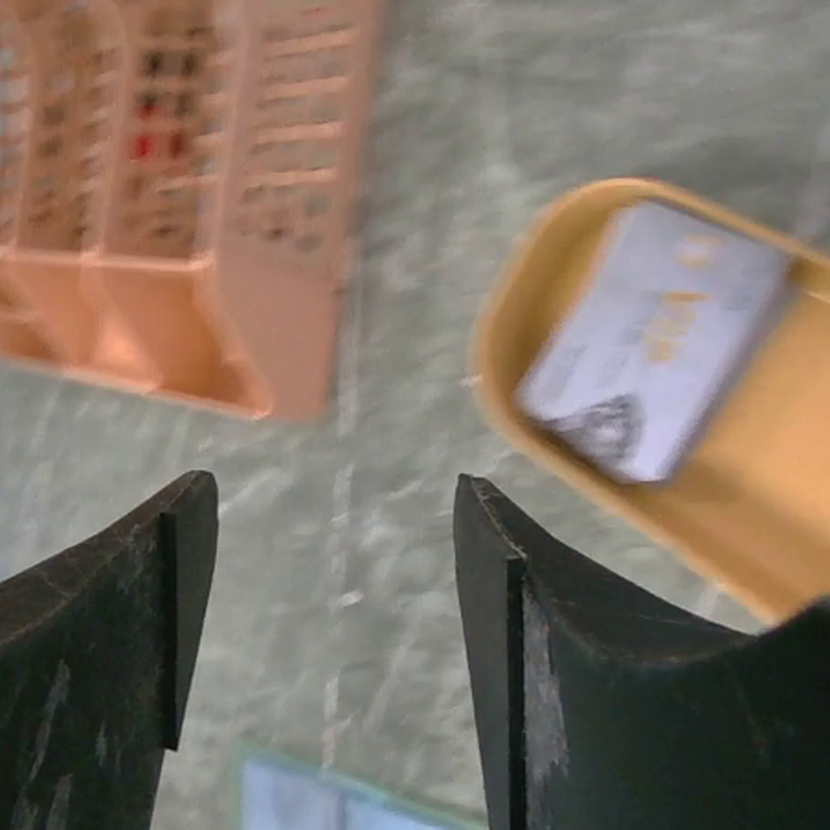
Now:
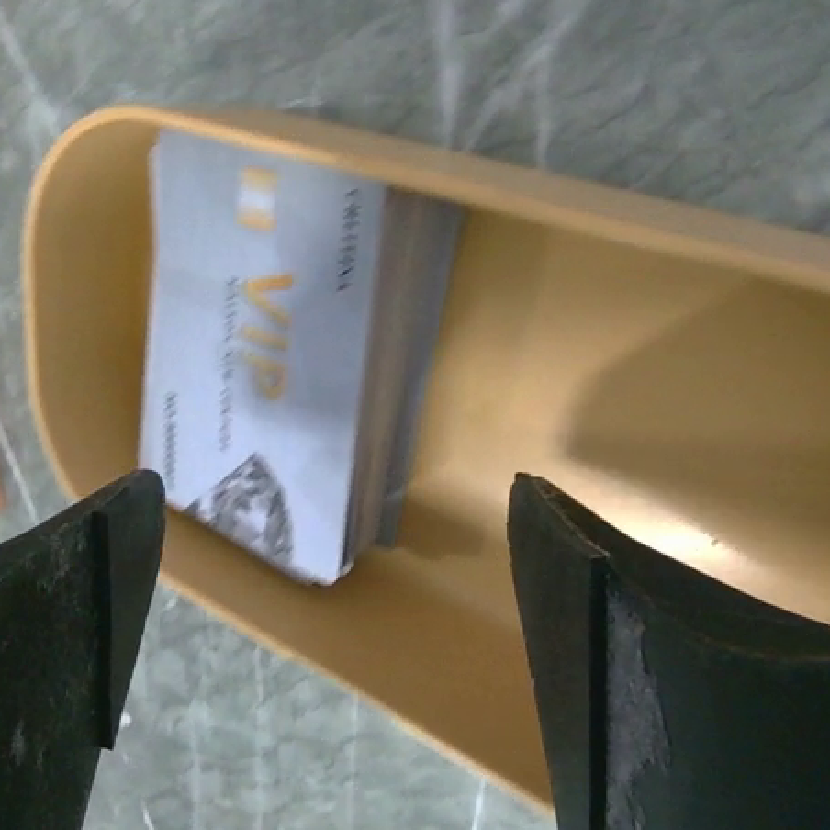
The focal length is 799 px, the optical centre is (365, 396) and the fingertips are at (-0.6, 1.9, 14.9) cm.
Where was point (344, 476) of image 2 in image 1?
[682, 421]
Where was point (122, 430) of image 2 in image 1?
[516, 366]
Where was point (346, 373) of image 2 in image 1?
[714, 358]
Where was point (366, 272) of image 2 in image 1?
[754, 304]
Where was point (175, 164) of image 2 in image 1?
[645, 220]
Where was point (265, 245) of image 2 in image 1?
[686, 276]
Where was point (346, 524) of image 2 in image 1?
[669, 451]
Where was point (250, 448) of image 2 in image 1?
[627, 390]
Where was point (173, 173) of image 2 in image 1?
[641, 225]
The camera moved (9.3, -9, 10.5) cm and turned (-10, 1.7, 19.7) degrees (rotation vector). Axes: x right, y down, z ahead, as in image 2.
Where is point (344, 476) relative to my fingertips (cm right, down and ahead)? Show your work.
Same point in image 1: (682, 421)
Lens distortion: small
With the camera's turn undone = (682, 421) rotated by (10, -1.7, -19.7) degrees = (628, 178)
Parallax in y = 178 − 476 = -298 px
Pixels from centre = 178 − 396 = -218 px
Depth = (focal length × move down − pixels from centre × move ahead) / parallax = (799 × (-9) − (-218) × 10.5) / (-298) = (-7191 − (-2289)) / (-298) = -4902 / (-298) = 16.4 cm
Right of the camera = (x − centre x) × depth / focal length = (344 − 365) × 16.4 / 799 = -0.4 cm
Down from the camera = (y − centre y) × depth / focal length = (476 − 396) × 16.4 / 799 = 1.6 cm
From the fingertips = (right, down, depth) − fingertips = (-0.4, 1.6, 16.4) − (-0.6, 1.9, 14.9) = (0.2, -0.3, 1.5) cm
Between the fingers? maybe
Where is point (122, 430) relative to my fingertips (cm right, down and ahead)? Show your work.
Same point in image 1: (516, 366)
Lens distortion: small
With the camera's turn undone = (516, 366) rotated by (10, -1.7, -19.7) degrees = (452, 180)
Parallax in x = 452 − 122 = 330 px
Pixels from centre = 452 − 365 = 87 px
Depth = (focal length × move right − pixels from centre × move ahead) / parallax = (799 × 9.3 − 87 × 10.5) / 330 = (7430.7 − 913.5) / 330 = 6517.2 / 330 = 19.7 cm
Right of the camera = (x − centre x) × depth / focal length = (122 − 365) × 19.7 / 799 = -6.0 cm
Down from the camera = (y − centre y) × depth / focal length = (430 − 396) × 19.7 / 799 = 0.8 cm
From the fingertips = (right, down, depth) − fingertips = (-6.0, 0.8, 19.7) − (-0.6, 1.9, 14.9) = (-5.4, -1.1, 4.8) cm
Between the fingers? no
